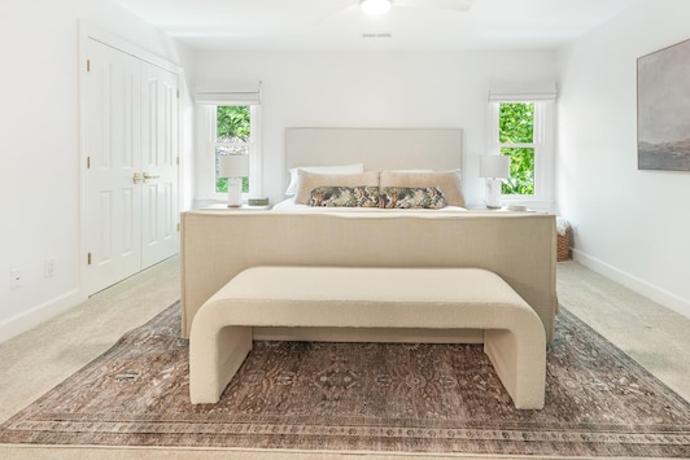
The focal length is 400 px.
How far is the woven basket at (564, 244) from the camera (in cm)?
421.9
